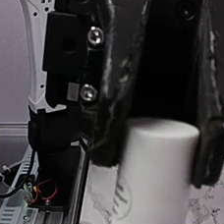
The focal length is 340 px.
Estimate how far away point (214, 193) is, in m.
0.581
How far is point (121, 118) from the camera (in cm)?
6.7
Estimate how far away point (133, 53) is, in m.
0.074
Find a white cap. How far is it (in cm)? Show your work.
Pixel: (151, 189)
Endpoints: (115, 190), (188, 201)
Apparent span = sqrt((188 - 115)^2 + (201 - 190)^2) = 74 px
Real span: about 1.5 cm
Distance from the camera = focal length * real span / apparent span = 340 * 1.5 / 74 = 6.9 cm
